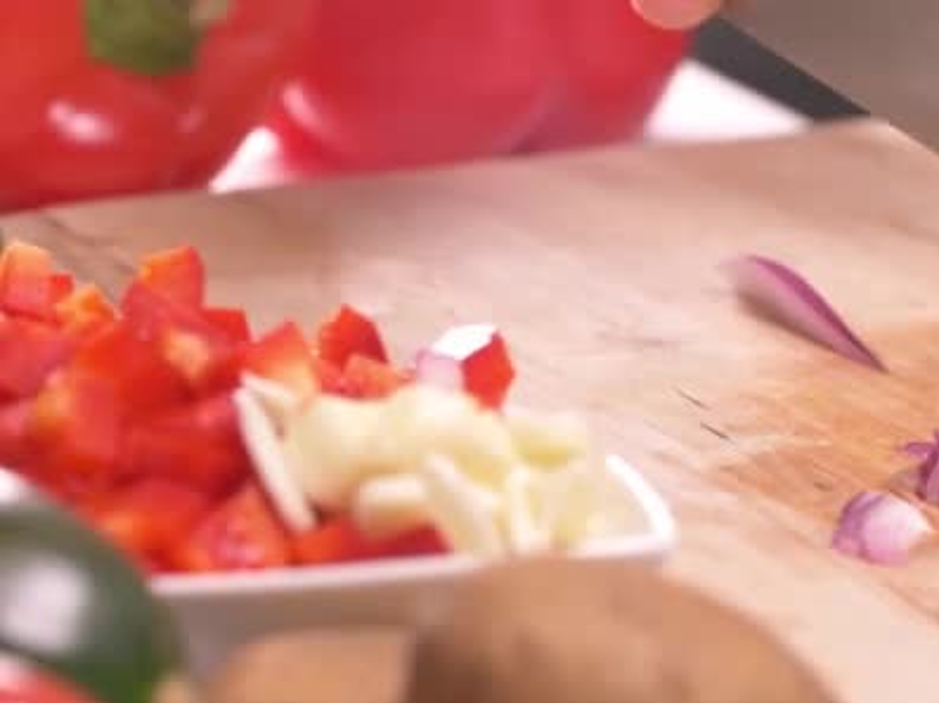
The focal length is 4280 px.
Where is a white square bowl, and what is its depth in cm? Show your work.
Location: (374, 583)
Endpoints: (180, 626), (672, 517)
Size in the image = √((672 − 180)² + (626 − 517)²) = 504 px
Physical size ≈ 8.8 cm
Distance from the camera = focal length × physical size ÷ size in the image = 4280 × 8.8 ÷ 504 = 74.7 cm
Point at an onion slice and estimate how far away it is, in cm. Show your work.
Location: (795, 306)
Endpoints: (727, 261), (883, 368)
Size in the image = √((883 − 727)² + (368 − 261)²) = 189 px
Physical size ≈ 4.5 cm
Distance from the camera = focal length × physical size ÷ size in the image = 4280 × 4.5 ÷ 189 = 101.9 cm
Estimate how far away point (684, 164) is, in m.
1.150
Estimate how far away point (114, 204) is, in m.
1.070
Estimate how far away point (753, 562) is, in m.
0.849
